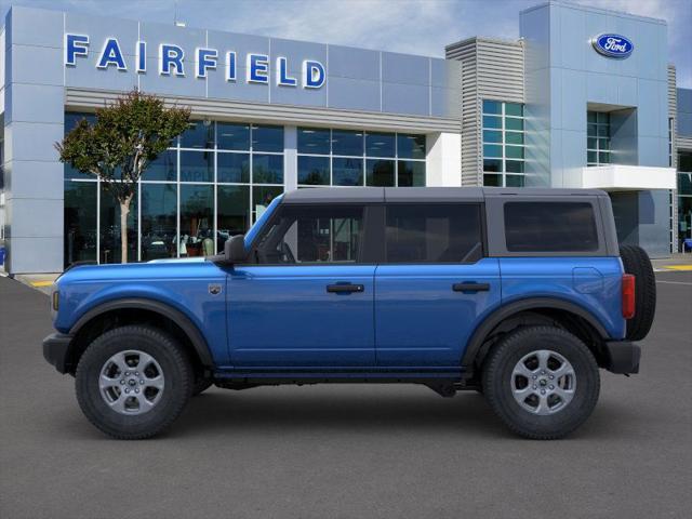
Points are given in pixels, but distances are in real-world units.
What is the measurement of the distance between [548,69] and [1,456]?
30.4 m

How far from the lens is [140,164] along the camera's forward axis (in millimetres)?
22969

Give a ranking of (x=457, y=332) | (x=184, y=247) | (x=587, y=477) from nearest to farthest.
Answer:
(x=587, y=477) < (x=457, y=332) < (x=184, y=247)

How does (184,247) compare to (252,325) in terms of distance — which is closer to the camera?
(252,325)

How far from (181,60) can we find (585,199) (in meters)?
23.2

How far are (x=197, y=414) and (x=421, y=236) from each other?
94.3 inches

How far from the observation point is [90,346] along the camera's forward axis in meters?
6.04

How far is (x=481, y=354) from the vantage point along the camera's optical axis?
626cm

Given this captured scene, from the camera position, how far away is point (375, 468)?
5254 mm

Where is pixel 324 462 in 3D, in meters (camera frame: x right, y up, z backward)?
(-0.13, -1.29, -5.42)

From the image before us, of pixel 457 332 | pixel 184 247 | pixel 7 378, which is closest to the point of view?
pixel 457 332

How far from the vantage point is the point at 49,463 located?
5406 mm

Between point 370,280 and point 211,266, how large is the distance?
115 cm

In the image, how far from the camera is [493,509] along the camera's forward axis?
175 inches

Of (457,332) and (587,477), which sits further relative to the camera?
(457,332)

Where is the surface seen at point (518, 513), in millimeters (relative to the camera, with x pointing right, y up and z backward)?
(889, -1306, -4387)

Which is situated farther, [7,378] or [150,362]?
[7,378]

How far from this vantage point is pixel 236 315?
6027mm

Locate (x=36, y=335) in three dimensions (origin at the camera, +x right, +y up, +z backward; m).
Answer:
(-4.54, -1.12, -12.48)

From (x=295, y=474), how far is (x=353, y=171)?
26893 mm

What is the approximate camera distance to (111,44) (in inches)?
1041

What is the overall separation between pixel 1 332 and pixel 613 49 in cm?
2835

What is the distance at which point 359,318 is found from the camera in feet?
19.7
